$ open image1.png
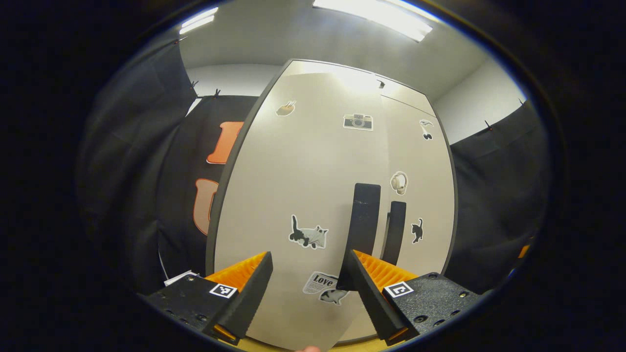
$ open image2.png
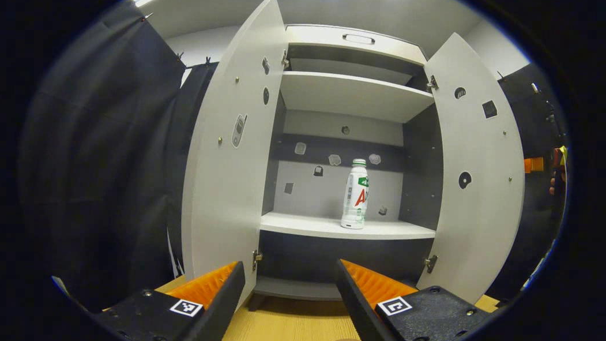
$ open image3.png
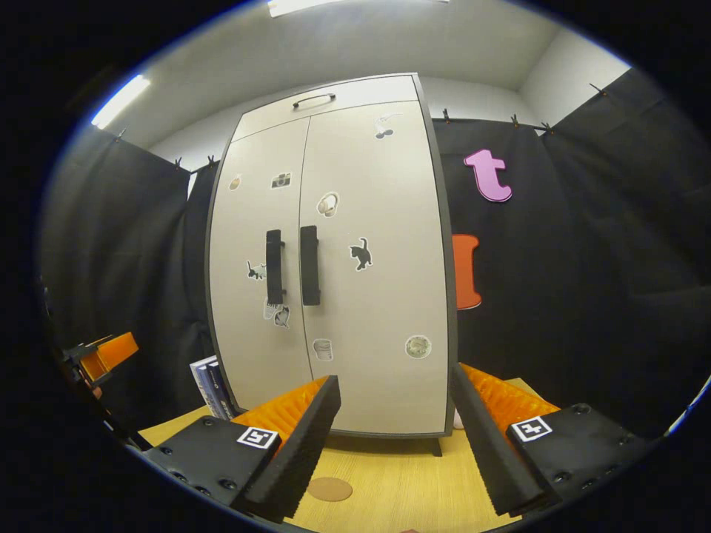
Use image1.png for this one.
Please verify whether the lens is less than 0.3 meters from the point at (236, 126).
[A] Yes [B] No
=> [B]
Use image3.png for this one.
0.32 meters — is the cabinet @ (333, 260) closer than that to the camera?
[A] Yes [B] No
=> [B]
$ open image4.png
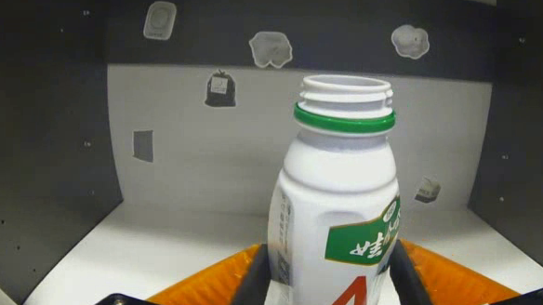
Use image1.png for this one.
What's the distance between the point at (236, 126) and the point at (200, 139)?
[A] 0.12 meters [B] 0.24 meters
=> [B]
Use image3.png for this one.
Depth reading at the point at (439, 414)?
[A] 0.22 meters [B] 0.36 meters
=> [B]
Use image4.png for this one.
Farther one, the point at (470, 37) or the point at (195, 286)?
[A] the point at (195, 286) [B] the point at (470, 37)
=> [B]
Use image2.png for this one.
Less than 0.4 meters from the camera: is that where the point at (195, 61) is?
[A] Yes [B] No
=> [B]
